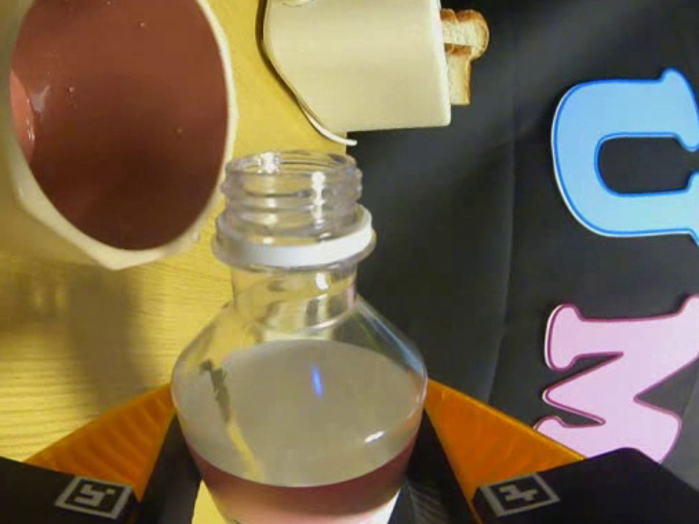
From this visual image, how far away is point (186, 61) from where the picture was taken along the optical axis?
0.104 meters

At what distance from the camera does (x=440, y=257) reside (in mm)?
663

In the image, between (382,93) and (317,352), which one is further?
(382,93)

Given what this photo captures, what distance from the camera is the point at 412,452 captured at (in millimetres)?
113

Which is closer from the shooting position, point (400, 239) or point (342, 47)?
point (342, 47)

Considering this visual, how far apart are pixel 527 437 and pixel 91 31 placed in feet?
0.569

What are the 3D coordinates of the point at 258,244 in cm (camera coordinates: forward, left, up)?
(8.5, 1.7, 0.4)

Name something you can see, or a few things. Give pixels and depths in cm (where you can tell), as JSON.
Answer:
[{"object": "cream toaster", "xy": [367, 43], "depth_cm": 31.5}, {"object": "cream cup", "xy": [64, 106]}]

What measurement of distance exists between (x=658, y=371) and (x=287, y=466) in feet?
2.343

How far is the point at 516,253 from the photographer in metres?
0.638

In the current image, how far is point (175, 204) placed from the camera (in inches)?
4.10

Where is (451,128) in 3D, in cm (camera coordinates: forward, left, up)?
(66.6, -16.4, 23.3)

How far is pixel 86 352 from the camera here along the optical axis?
7.48 inches

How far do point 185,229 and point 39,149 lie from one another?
9.0 centimetres

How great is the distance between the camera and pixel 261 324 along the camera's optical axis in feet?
0.318

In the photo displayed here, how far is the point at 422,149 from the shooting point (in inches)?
26.56

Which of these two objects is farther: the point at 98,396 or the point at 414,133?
the point at 414,133

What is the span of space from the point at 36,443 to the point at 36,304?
7.6cm
